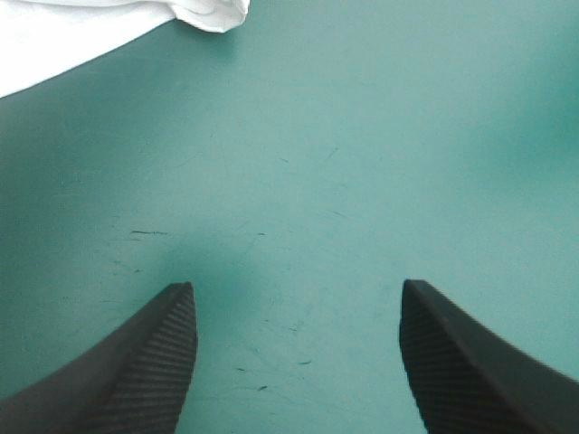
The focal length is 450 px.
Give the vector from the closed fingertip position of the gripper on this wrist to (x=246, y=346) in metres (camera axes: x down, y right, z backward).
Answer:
(0.069, -0.030, -0.179)

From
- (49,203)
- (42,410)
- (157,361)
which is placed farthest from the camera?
(49,203)

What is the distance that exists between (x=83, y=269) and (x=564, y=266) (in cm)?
36.2

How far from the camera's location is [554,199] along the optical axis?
371mm

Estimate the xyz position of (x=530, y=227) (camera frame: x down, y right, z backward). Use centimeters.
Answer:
(2.5, 19.4, -36.2)

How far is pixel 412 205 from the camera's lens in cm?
34.1

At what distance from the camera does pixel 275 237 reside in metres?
0.314

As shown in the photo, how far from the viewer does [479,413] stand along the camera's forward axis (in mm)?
76

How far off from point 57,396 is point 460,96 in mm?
358

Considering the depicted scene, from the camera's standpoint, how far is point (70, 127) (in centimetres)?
29.2

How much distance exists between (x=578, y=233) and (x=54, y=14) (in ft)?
1.403

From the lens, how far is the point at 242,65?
324mm

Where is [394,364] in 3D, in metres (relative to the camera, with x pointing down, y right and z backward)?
(0.121, 0.076, -0.323)

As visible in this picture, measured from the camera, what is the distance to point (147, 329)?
9.3cm

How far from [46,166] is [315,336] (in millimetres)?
210

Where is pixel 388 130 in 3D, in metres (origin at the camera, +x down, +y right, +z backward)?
(-0.050, 0.077, -0.344)

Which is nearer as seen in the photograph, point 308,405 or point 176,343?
point 176,343

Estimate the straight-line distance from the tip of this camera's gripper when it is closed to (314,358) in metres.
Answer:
0.205

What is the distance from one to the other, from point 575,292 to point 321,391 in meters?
0.224

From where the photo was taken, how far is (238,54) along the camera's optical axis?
0.324 meters

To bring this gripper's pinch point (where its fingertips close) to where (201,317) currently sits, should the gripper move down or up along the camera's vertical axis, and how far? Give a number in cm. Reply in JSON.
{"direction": "down", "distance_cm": 4.8}

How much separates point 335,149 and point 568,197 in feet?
0.672

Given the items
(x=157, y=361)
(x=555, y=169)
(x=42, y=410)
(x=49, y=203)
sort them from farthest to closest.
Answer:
(x=555, y=169), (x=49, y=203), (x=157, y=361), (x=42, y=410)

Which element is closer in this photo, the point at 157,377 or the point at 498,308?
the point at 157,377

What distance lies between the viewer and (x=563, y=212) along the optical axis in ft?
1.218

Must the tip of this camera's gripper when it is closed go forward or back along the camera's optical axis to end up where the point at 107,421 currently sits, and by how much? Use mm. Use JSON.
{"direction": "back", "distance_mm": 53}

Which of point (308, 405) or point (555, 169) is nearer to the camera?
point (308, 405)
